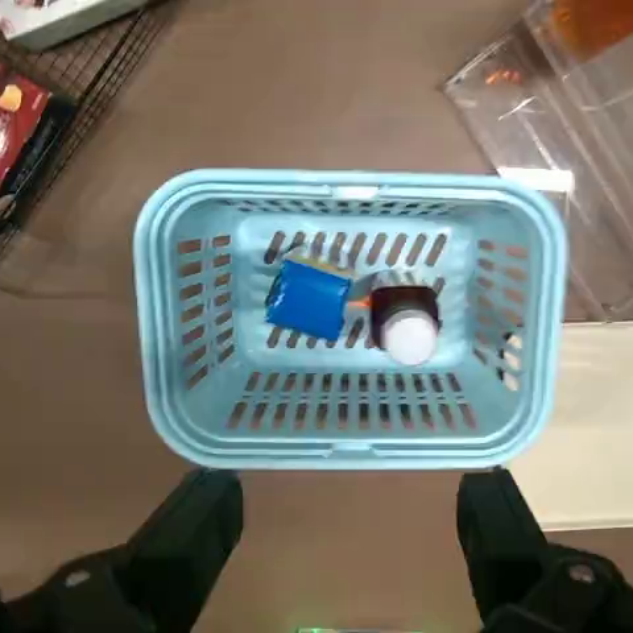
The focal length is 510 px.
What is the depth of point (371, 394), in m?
0.51
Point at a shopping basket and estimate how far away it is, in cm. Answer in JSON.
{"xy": [168, 383], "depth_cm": 39.8}
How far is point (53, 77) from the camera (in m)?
0.50
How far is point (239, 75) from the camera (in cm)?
51.5
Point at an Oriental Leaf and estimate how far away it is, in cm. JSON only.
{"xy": [408, 327], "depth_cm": 36.9}
